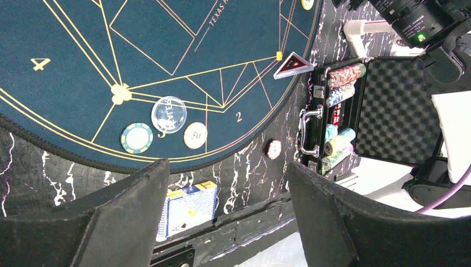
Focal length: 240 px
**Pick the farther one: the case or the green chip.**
the case

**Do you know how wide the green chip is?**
3.9cm

